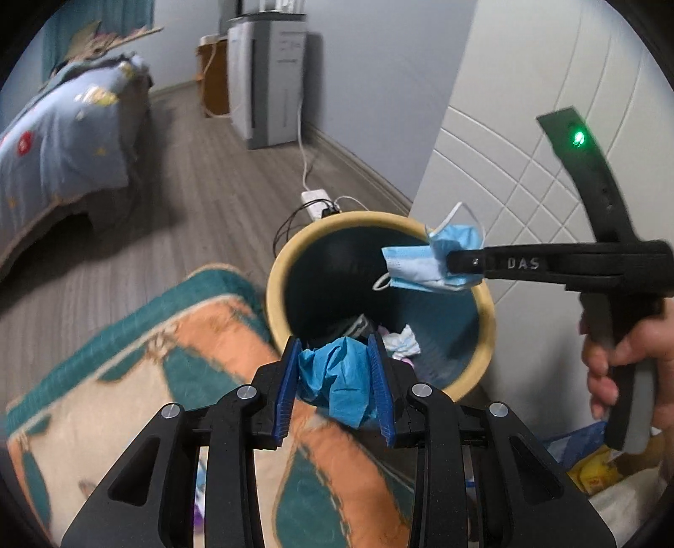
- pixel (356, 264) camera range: 38.2cm
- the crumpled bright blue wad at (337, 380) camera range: 10.2cm
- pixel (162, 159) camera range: 88.7cm
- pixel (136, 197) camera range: 71.4cm
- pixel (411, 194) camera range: 69.6cm
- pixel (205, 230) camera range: 65.3cm
